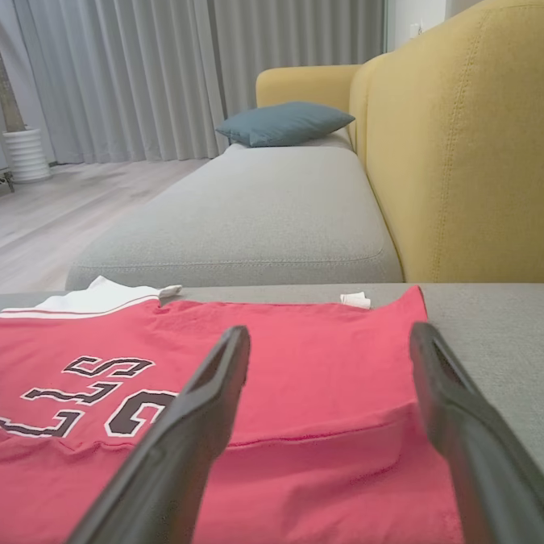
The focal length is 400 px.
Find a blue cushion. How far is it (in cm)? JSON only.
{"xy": [282, 125], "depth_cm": 160.7}
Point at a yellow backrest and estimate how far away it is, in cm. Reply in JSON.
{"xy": [526, 98], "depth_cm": 45.2}
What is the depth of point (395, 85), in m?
0.819
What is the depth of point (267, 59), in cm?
329.8
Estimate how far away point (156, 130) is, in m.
3.539
